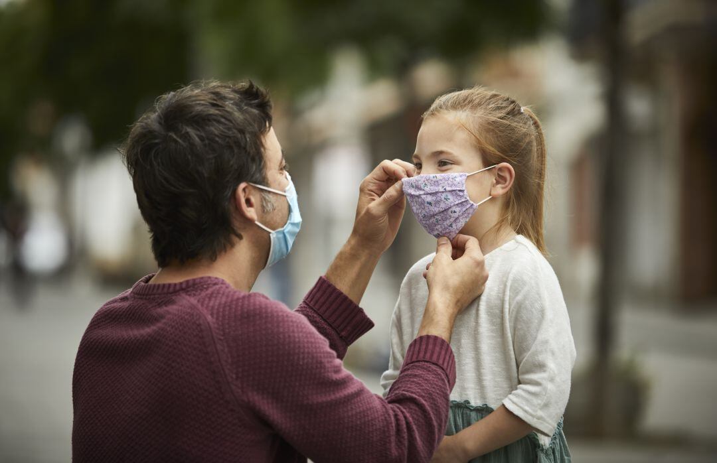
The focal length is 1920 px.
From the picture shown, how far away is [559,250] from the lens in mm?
41344

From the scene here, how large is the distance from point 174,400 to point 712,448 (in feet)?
33.4

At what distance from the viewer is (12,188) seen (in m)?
58.8

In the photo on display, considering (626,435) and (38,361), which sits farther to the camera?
(38,361)

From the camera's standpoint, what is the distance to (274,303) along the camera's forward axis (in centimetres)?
432

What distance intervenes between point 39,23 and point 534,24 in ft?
47.4

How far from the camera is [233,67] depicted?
89.9 feet

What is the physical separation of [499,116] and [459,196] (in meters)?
0.23

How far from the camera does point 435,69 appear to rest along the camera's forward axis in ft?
138

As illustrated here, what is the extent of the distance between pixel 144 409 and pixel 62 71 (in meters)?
27.9

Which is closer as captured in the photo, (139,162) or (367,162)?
(139,162)

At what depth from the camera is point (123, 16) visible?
88.0 ft

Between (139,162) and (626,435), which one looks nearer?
(139,162)

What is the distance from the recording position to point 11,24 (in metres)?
37.5

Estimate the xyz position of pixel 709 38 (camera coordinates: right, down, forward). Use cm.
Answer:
(566, -312, 3097)

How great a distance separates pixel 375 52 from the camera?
1825cm

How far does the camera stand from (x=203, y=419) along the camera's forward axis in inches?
163

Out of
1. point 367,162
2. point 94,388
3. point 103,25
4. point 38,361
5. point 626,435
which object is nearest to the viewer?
point 94,388

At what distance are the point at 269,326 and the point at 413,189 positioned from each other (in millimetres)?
814

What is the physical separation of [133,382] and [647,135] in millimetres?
36030

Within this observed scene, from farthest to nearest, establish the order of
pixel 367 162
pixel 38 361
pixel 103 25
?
pixel 367 162 > pixel 103 25 > pixel 38 361

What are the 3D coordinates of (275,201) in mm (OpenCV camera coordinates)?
(-203, -74, 4727)

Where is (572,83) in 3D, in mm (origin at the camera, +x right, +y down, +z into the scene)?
(4708, -3263, 42219)
